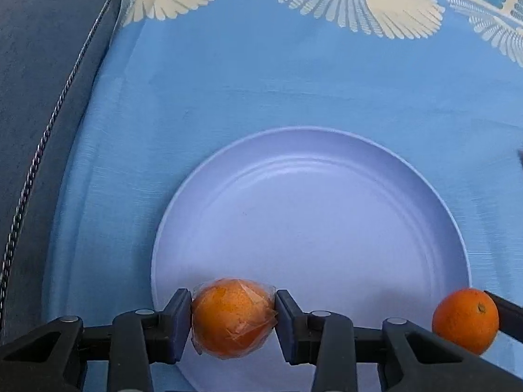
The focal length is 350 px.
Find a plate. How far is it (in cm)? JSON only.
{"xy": [324, 216], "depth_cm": 22.7}
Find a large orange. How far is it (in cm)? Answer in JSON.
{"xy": [233, 313], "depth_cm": 13.0}
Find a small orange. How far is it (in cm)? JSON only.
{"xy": [467, 319], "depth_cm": 13.5}
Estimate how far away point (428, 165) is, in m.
0.260
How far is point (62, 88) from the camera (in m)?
0.238
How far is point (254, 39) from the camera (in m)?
0.325
